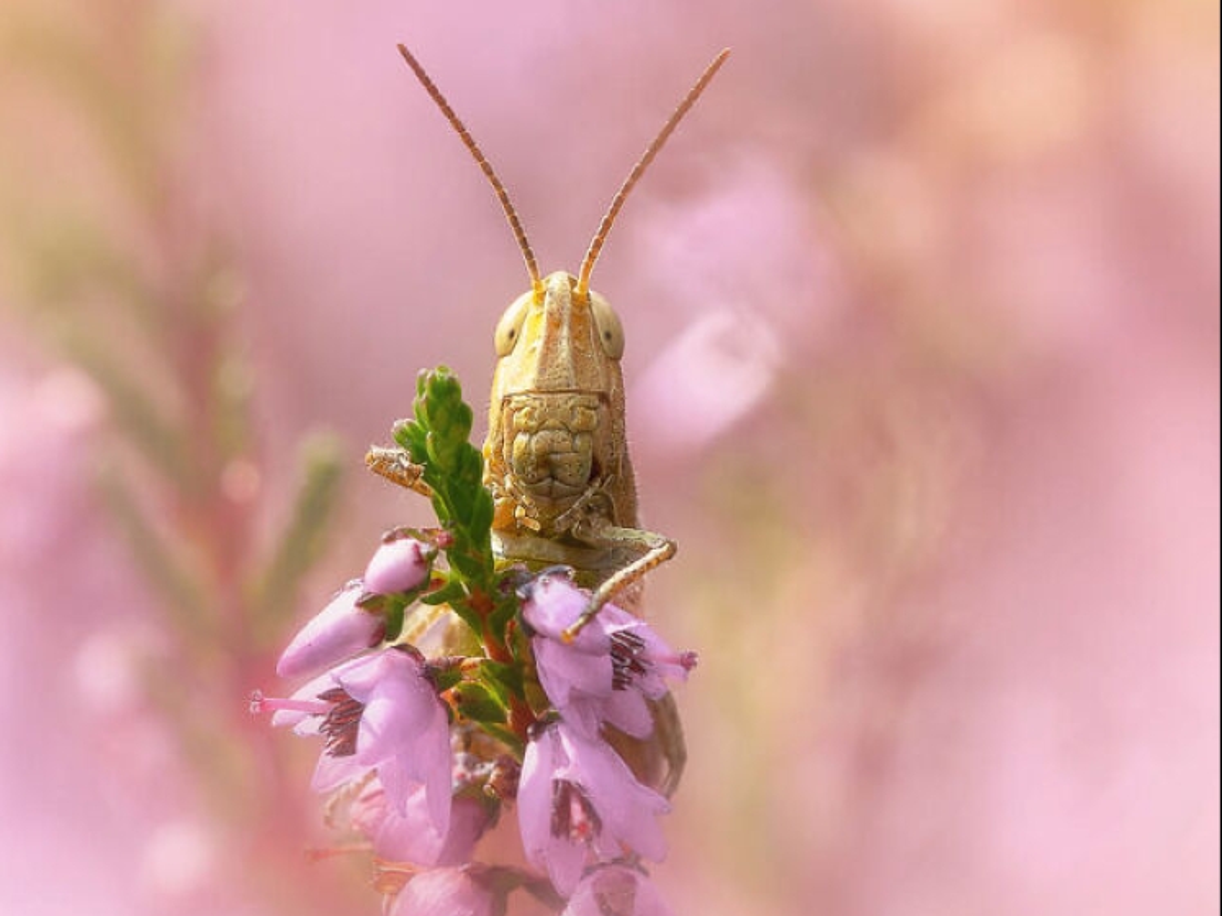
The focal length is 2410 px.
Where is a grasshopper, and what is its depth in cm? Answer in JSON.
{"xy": [565, 424], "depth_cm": 6.7}
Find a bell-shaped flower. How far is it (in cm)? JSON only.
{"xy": [377, 728], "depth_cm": 6.0}
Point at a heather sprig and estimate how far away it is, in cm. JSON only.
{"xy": [491, 746], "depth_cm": 6.6}
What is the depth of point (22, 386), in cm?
9.4
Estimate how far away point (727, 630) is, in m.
0.093
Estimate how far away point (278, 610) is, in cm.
8.4
